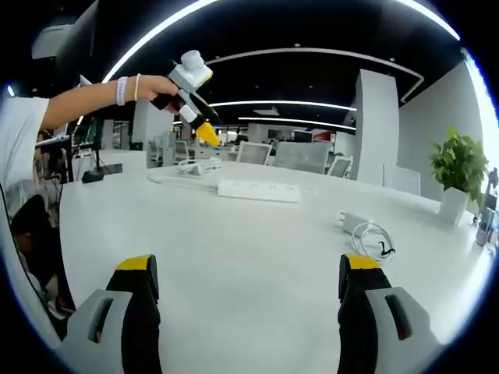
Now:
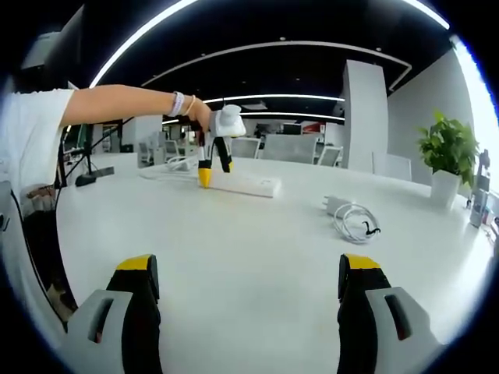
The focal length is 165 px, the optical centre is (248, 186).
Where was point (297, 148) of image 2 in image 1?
[308, 156]
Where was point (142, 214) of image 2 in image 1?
[148, 219]
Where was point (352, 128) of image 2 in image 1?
[362, 138]
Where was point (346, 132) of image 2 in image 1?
[357, 143]
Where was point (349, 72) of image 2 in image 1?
[362, 81]
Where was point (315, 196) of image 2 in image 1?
[329, 210]
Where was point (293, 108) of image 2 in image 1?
[305, 116]
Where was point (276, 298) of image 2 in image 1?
[293, 322]
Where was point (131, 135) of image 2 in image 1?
[141, 133]
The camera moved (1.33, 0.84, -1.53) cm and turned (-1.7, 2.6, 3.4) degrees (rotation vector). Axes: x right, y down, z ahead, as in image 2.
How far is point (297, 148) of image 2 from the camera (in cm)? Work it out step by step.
In image 1: (308, 156)
Lens distortion: small
Corrected for the turn = (308, 156) rotated by (1.7, -2.6, -3.4) degrees = (298, 148)
Disparity in x = 298 - 297 = 1 px, too small to triangulate
Depth ≈ 121.2 cm
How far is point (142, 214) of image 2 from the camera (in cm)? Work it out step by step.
In image 1: (148, 219)
Lens distortion: too large to triangulate
Depth ≈ 23.2 cm
